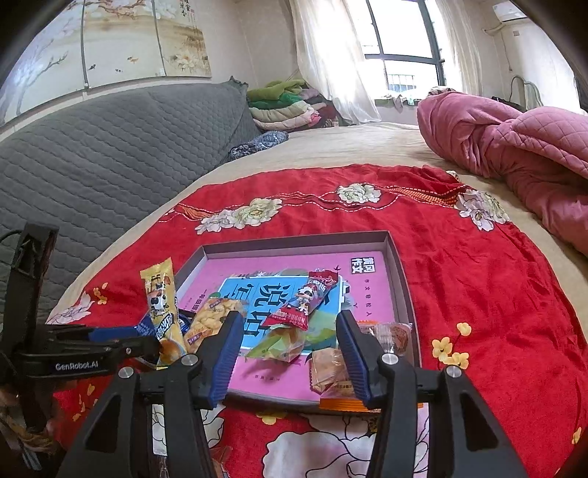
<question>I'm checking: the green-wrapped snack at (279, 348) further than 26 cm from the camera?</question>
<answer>no</answer>
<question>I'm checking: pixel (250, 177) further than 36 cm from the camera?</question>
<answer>yes</answer>
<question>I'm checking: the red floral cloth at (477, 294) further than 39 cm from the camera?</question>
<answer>no</answer>
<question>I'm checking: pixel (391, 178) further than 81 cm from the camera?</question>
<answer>no</answer>
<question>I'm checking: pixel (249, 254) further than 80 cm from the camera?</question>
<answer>no</answer>
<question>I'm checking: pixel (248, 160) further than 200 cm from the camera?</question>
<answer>no</answer>
